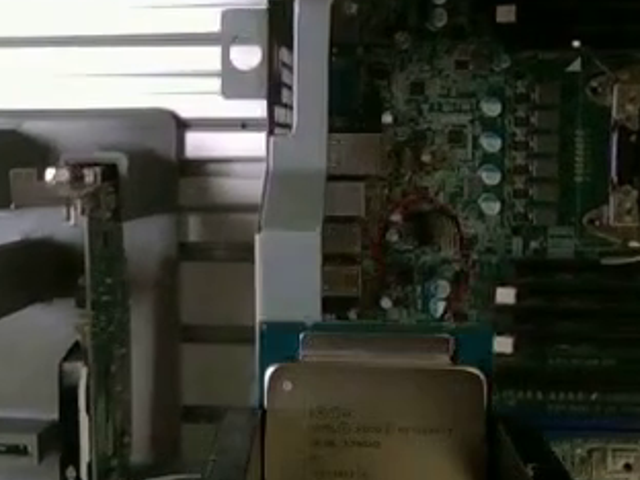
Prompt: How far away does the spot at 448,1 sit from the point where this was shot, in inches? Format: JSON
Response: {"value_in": 13.4}

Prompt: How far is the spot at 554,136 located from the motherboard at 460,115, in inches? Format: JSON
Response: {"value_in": 1.6}

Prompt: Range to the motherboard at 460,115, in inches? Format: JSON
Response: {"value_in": 13.7}

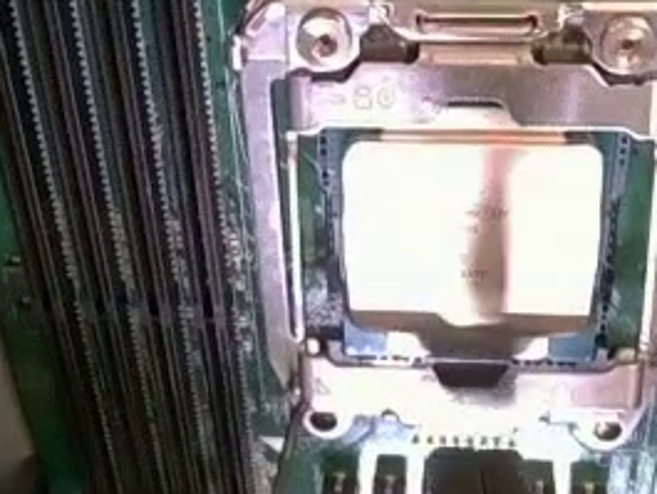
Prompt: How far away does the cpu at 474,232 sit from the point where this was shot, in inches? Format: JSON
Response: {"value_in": 6.4}

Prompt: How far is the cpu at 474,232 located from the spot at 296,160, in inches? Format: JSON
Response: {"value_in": 1.3}

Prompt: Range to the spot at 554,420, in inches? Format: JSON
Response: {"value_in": 7.2}

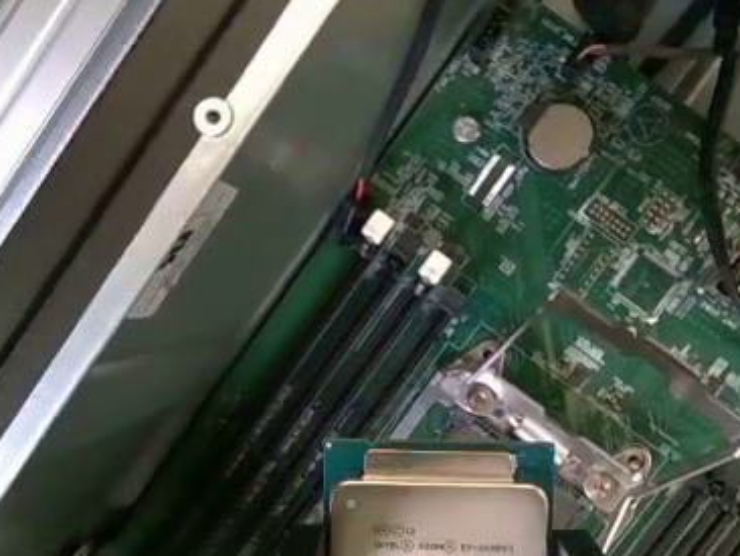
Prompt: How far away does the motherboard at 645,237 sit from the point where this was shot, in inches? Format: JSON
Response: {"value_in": 9.6}

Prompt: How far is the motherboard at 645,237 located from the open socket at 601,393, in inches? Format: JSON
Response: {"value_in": 2.0}

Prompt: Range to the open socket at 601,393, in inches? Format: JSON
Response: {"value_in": 9.6}

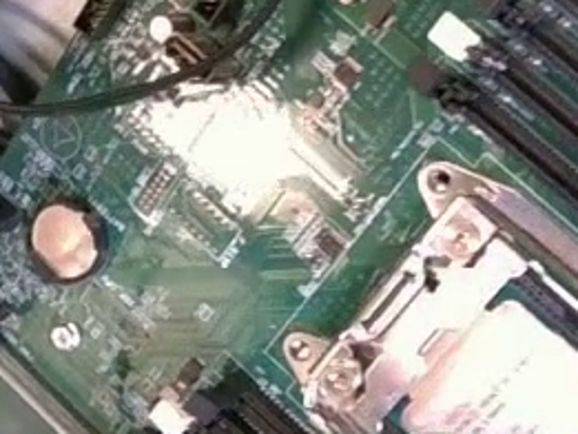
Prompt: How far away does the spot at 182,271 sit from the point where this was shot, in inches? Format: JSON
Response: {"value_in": 9.1}

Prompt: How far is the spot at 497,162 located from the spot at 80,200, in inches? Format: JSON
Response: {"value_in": 4.4}

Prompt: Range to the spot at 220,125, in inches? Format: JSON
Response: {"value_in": 8.6}

